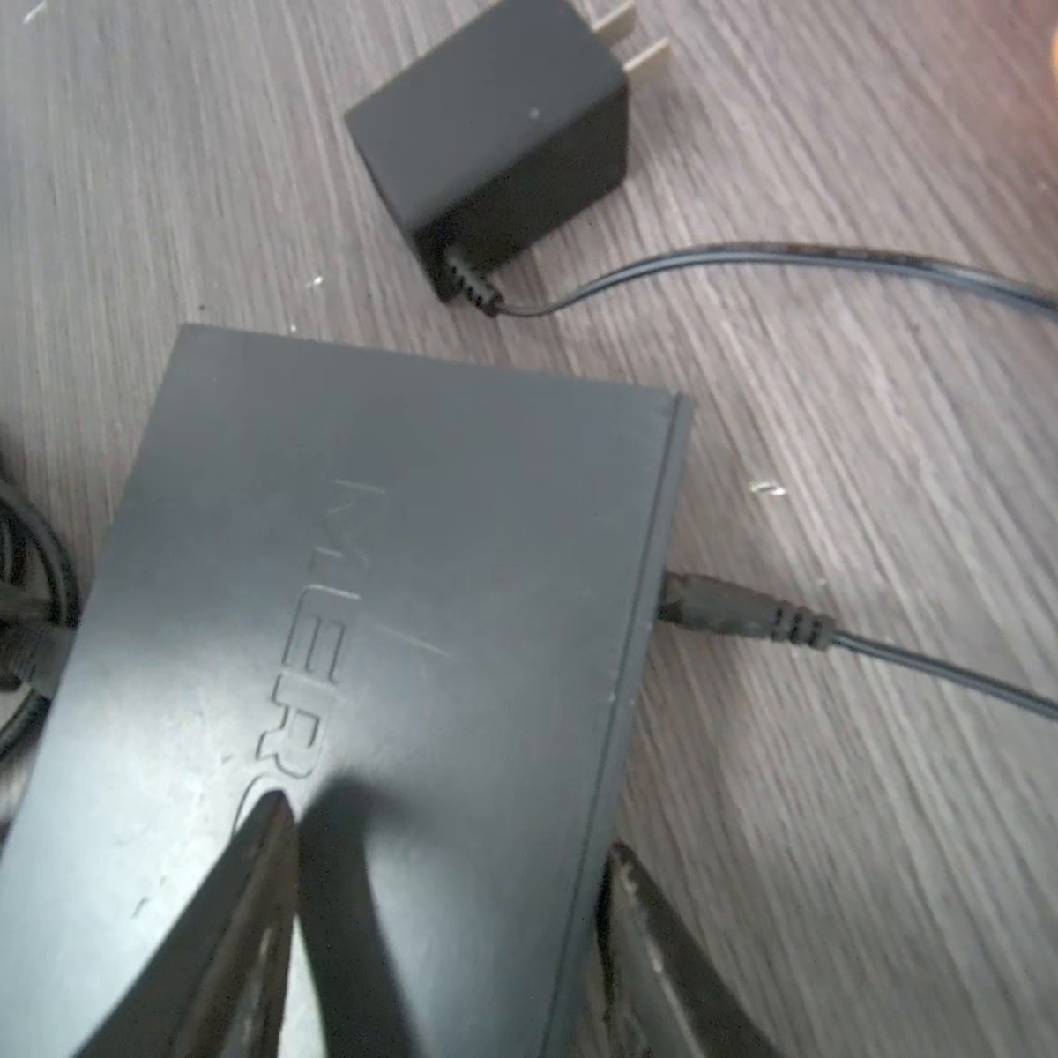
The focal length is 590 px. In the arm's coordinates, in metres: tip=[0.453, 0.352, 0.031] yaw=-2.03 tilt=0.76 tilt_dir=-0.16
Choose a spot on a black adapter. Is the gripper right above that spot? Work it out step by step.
Black adapter: pixel (491, 137)
Where the gripper would land: (454, 872)
Error right in the image ~ 0.010 m
Error up in the image ~ 0.122 m
Image right, in the arm's axes = (cos(yaw), sin(yaw)) = (cos(-2.03), sin(-2.03)) = (-0.443, -0.896)
Image up, in the arm's axes = (-sin(yaw), cos(yaw)) = (0.896, -0.443)
Move = error right * image right + error up * image up = 0.010 * (-0.443, -0.896) + 0.122 * (0.896, -0.443) = (0.105, -0.063) m
Target = tip + move = (0.453, 0.352) + (0.105, -0.063) = (0.558, 0.289) m
Length of the move = sqrt(0.105**2 + (-0.063)**2) = 0.122 m
Lined up (within 0.02 m)? 0.122 >= 0.02, so no
